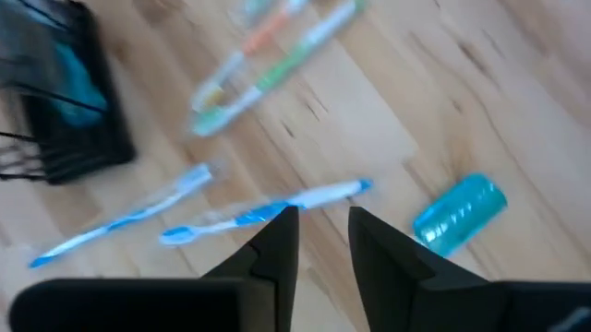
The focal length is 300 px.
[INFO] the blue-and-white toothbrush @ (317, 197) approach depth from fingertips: 0.127 m
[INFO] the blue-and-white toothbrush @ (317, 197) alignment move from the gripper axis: right by 0.007 m / down by 0.055 m
